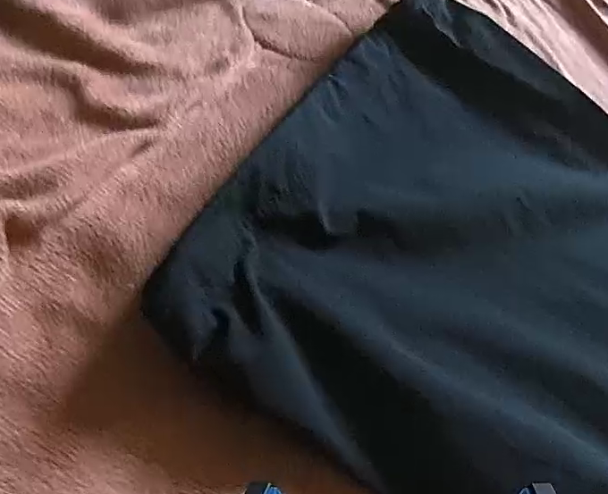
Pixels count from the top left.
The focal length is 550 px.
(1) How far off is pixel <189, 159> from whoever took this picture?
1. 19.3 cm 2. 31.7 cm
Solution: 1
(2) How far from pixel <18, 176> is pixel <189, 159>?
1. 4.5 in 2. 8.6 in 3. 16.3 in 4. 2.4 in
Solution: 4
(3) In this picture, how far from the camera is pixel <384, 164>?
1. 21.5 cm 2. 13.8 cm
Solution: 1
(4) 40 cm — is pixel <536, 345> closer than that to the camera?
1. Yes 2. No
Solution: 1
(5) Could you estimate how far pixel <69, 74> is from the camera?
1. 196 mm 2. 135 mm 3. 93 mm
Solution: 1
